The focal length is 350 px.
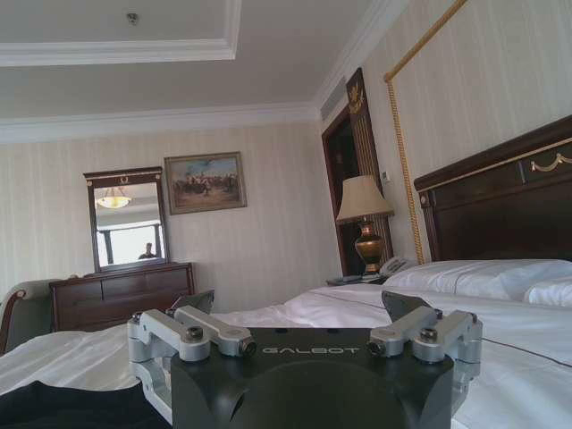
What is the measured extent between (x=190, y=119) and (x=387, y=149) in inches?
83.37

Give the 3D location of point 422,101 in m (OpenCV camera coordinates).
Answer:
(0.835, -0.692, 2.082)

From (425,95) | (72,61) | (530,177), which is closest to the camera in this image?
(530,177)

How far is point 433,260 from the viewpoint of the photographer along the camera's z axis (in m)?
2.04

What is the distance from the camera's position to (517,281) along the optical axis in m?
1.17

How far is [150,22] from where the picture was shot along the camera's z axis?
244.6 centimetres

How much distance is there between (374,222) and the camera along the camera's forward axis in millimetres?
2638

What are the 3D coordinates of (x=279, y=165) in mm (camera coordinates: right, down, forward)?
(-35, -552, 3772)

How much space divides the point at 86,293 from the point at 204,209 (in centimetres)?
129.1

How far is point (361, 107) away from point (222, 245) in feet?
6.09

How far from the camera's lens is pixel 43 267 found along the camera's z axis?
320.4 centimetres

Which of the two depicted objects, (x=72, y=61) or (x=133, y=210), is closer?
(x=72, y=61)

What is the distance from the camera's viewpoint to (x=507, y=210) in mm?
1533

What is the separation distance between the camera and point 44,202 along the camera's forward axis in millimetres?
3277

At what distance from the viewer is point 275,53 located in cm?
287.1

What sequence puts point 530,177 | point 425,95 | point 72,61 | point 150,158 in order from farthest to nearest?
point 150,158
point 72,61
point 425,95
point 530,177

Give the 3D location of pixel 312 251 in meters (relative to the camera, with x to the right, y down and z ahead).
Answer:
(0.315, 0.366, 3.713)

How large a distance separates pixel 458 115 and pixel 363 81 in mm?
1171

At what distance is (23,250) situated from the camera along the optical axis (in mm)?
3190

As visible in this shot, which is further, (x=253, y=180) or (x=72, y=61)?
(x=253, y=180)

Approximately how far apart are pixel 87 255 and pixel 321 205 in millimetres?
2377

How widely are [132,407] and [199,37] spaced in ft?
9.12

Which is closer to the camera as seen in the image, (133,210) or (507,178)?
(507,178)
